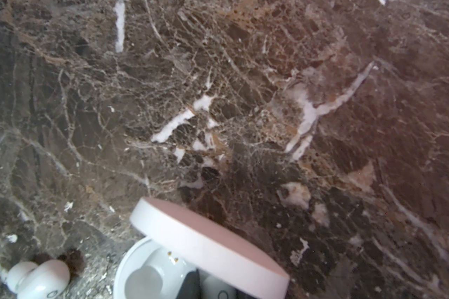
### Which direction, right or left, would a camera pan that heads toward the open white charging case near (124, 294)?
left

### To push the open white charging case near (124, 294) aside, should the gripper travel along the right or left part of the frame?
left

